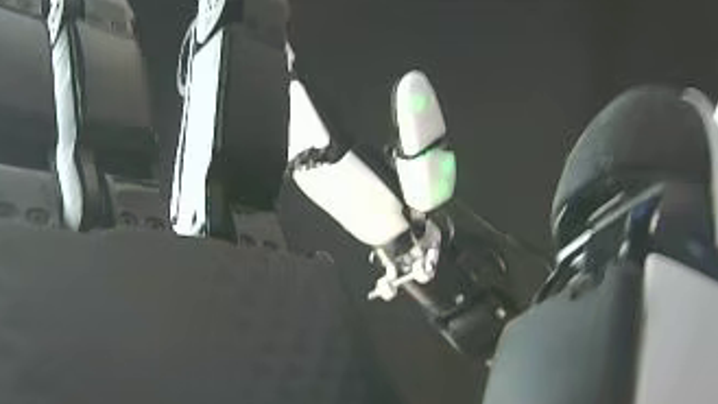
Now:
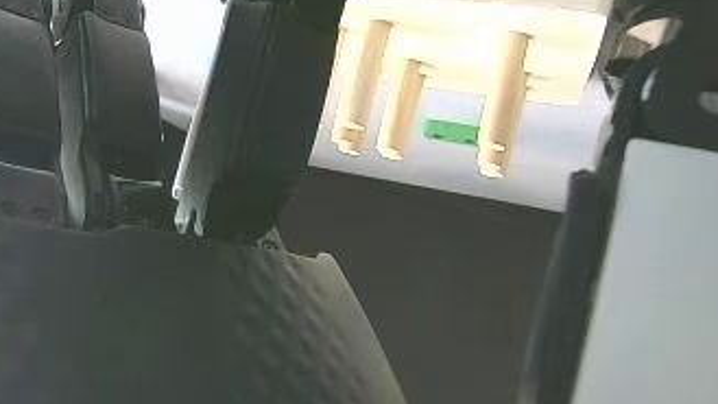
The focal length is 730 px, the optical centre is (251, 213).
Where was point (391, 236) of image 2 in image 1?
out of view
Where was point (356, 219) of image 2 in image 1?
out of view
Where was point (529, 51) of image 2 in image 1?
out of view
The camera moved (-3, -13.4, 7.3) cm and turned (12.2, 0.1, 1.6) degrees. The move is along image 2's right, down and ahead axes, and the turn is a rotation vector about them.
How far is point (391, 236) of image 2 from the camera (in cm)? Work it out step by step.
In image 1: out of view, so can't triangulate
Depth by eye: about 90.7 cm
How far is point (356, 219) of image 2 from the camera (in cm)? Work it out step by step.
In image 1: out of view, so can't triangulate
Depth by eye: about 90.5 cm
